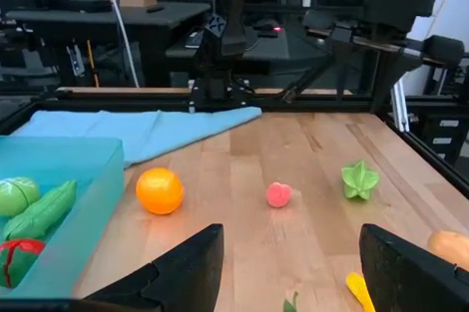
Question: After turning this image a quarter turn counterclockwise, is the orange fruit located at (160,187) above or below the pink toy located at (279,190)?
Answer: Below.

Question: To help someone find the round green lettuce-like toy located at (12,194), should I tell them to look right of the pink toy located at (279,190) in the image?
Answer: No.

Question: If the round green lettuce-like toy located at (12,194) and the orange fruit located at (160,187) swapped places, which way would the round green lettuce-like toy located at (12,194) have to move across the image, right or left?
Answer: Right.

